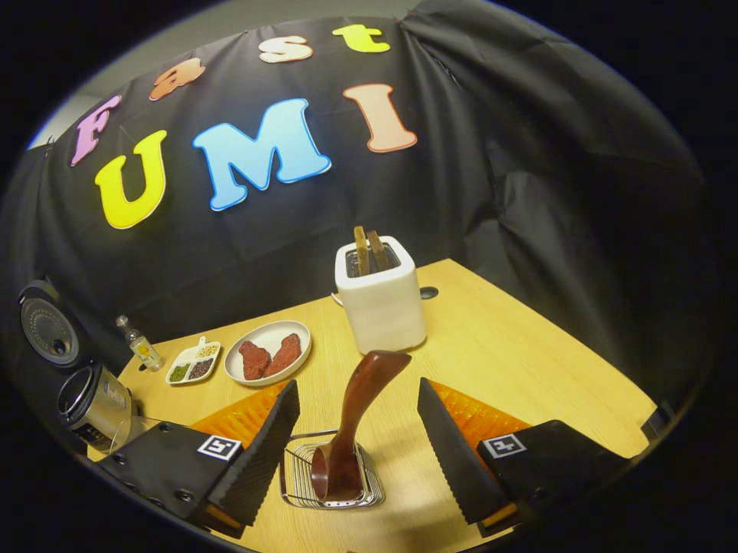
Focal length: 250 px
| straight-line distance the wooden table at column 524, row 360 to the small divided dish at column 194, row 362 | 0.685 meters. |
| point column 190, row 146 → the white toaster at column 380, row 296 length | 0.735 meters. |
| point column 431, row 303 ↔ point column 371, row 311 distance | 0.206 meters. |
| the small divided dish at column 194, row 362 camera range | 0.451 meters. |
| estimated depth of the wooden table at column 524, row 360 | 0.289 meters. |
